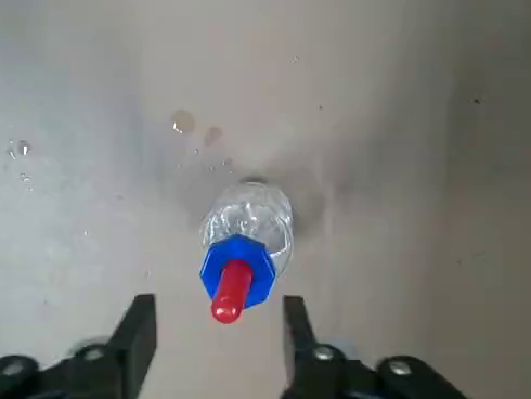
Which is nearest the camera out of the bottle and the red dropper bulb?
The red dropper bulb.
